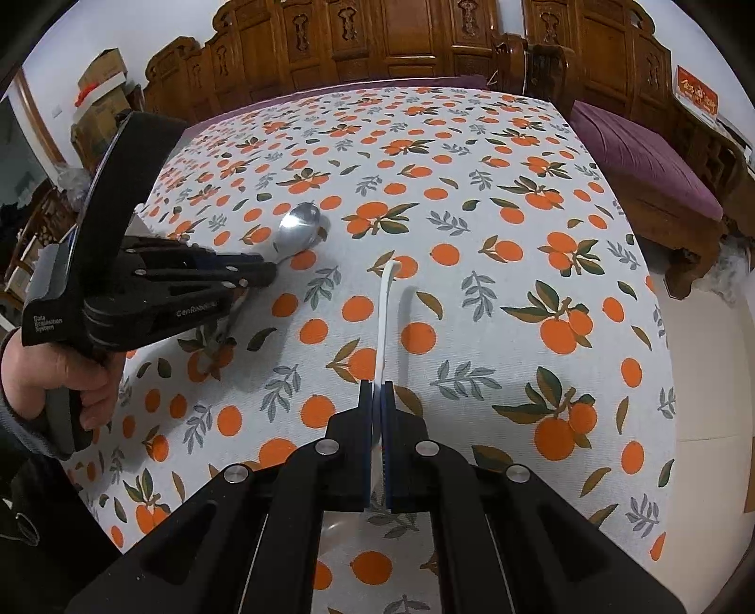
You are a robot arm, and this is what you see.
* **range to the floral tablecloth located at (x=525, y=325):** 168 millimeters
